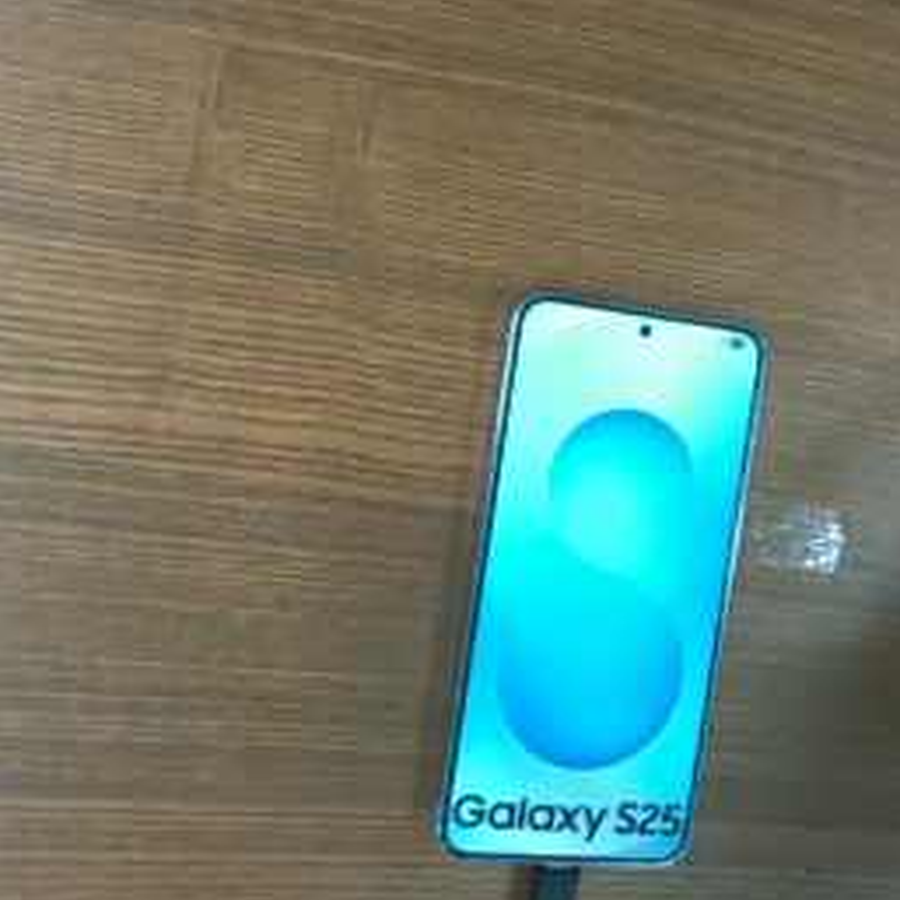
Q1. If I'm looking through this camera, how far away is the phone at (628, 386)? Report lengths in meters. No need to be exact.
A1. 0.29 meters.

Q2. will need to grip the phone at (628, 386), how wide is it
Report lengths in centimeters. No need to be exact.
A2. About 7 centimeters, judging by the image.

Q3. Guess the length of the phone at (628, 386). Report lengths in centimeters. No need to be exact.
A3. 15 centimeters.

